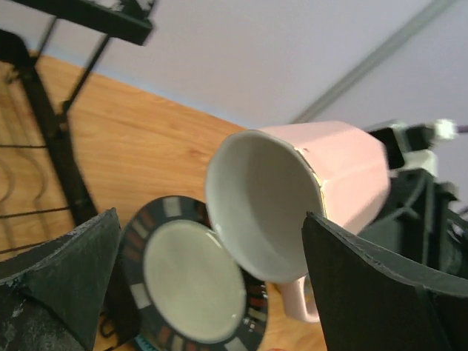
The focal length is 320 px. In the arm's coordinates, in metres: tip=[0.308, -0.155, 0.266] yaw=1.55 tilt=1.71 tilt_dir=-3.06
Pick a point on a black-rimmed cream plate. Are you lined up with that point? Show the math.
Black-rimmed cream plate: pixel (201, 299)
Spot straight below the gripper: below the image
Offset right in the image ≈ 0.146 m
Offset up in the image ≈ 0.099 m
Image right, in the arm's axes = (cos(yaw), sin(yaw)) = (cos(1.55), sin(1.55)) = (0.021, 1.000)
Image up, in the arm's axes = (-sin(yaw), cos(yaw)) = (-1.000, 0.021)
Move = offset right * image right + offset up * image up = 0.146 * (0.021, 1.000) + 0.099 * (-1.000, 0.021) = (-0.096, 0.148) m
New position = tip + move = (0.308, -0.155) + (-0.096, 0.148) = (0.212, -0.007) m
Distance to move = sqrt((-0.096)^2 + 0.148^2) = 0.176 m
Lined up (within 0.02 m)? 0.176 >= 0.02, so no
